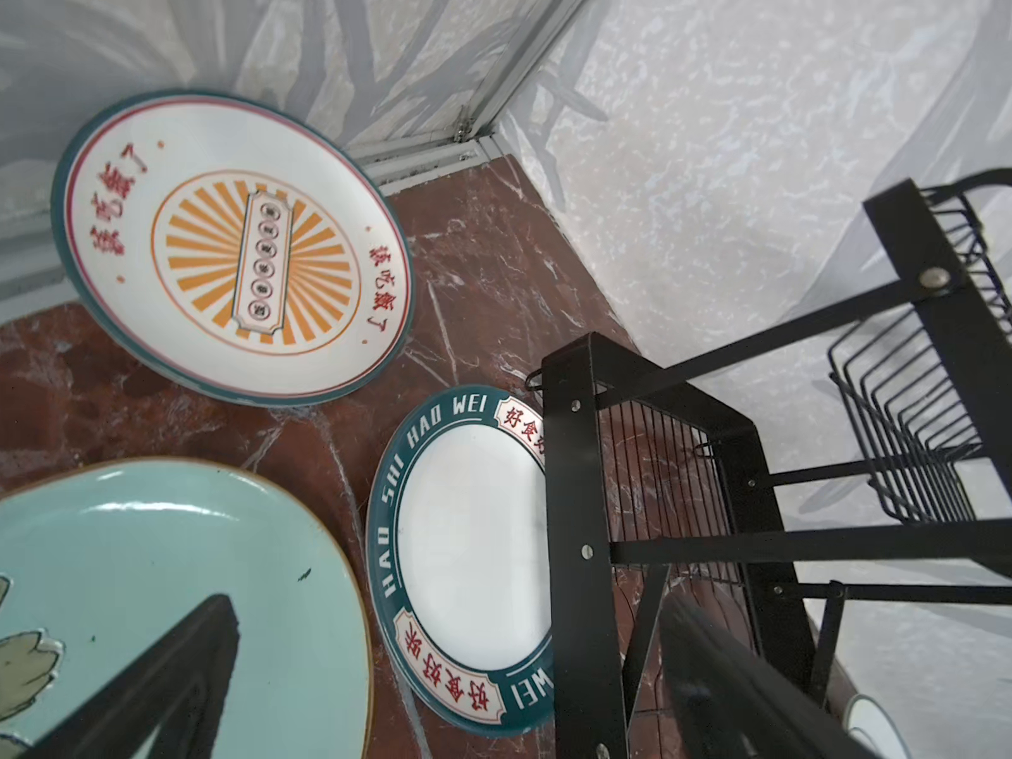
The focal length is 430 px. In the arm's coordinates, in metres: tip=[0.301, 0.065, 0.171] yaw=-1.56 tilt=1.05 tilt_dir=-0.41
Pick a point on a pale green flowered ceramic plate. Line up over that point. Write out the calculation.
Pale green flowered ceramic plate: pixel (4, 618)
Where the gripper would land: (264, 606)
Error right in the picture ≈ -0.094 m
Error up in the picture ≈ -0.003 m
Picture right, in the arm's axes = (cos(yaw), sin(yaw)) = (cos(-1.56), sin(-1.56)) = (0.011, -1.000)
Picture up, in the arm's axes = (-sin(yaw), cos(yaw)) = (1.000, 0.011)
Move = error right × picture right + error up × picture up = -0.094 × (0.011, -1.000) + (-0.003) × (1.000, 0.011) = (-0.004, 0.094) m
New position = tip + move = (0.301, 0.065) + (-0.004, 0.094) = (0.297, 0.159) m
Length of the move = √((-0.004)² + 0.094²) = 0.094 m
Lined up before the move (within 0.02 m)? 0.094 ≥ 0.02, so no
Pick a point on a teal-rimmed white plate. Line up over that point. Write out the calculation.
Teal-rimmed white plate: pixel (232, 246)
Where the gripper would land: (264, 606)
Error right in the picture ≈ -0.052 m
Error up in the picture ≈ 0.190 m
Picture right, in the arm's axes = (cos(yaw), sin(yaw)) = (cos(-1.56), sin(-1.56)) = (0.011, -1.000)
Picture up, in the arm's axes = (-sin(yaw), cos(yaw)) = (1.000, 0.011)
Move = error right × picture right + error up × picture up = -0.052 × (0.011, -1.000) + 0.190 × (1.000, 0.011) = (0.189, 0.054) m
New position = tip + move = (0.301, 0.065) + (0.189, 0.054) = (0.490, 0.119) m
Length of the move = √(0.189² + 0.054²) = 0.197 m
Lined up before the move (within 0.02 m)? 0.197 ≥ 0.02, so no
